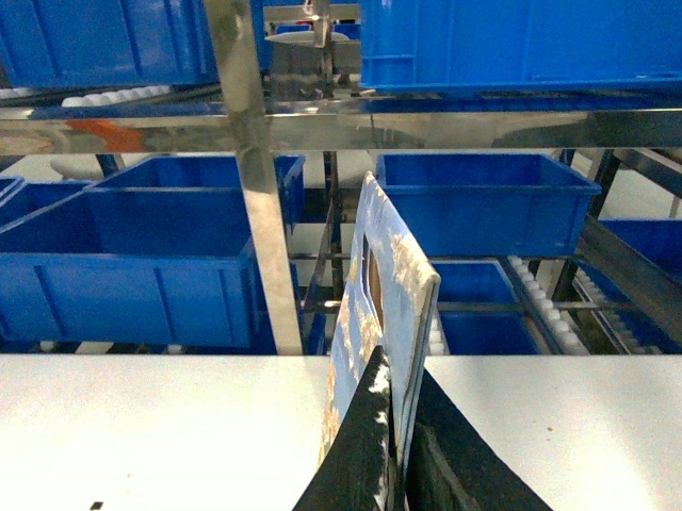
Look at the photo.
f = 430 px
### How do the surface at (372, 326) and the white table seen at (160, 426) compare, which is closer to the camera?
surface at (372, 326)

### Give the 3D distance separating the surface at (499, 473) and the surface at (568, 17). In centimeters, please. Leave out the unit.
41.4

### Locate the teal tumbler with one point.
No teal tumbler visible

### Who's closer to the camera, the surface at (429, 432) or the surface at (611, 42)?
surface at (429, 432)

